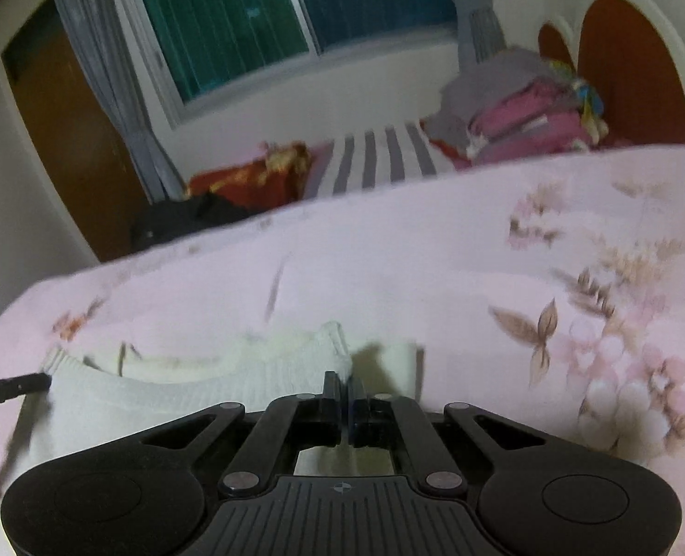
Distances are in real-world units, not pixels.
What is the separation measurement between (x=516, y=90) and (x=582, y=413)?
1247 millimetres

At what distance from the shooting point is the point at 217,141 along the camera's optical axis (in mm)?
1826

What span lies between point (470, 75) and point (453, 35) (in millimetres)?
389

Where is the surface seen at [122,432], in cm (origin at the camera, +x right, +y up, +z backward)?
(-16.6, -11.3, -20.0)

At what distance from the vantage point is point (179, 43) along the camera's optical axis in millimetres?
1506

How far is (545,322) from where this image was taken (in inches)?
8.17

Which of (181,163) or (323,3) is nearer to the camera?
(323,3)

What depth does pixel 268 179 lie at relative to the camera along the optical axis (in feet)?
3.84

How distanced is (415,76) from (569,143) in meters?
0.98

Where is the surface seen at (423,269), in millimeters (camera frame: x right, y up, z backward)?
(67, 7, -283)

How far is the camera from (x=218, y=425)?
3.05 inches

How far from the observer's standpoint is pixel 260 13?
1434mm

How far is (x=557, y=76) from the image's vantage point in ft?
3.02

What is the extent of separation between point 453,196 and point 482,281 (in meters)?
0.14

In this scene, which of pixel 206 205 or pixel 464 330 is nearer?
pixel 464 330

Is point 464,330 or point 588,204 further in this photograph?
point 588,204

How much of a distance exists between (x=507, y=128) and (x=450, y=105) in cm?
39.2

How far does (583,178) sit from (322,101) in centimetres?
165.5

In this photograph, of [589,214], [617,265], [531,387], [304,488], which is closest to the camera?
[304,488]

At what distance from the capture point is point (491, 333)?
0.22 metres

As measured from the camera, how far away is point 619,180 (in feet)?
0.97

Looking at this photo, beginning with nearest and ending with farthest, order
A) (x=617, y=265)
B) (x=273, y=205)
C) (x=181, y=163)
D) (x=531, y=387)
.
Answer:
(x=531, y=387), (x=617, y=265), (x=273, y=205), (x=181, y=163)

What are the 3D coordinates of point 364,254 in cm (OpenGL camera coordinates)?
(2.0, 2.2, -32.0)
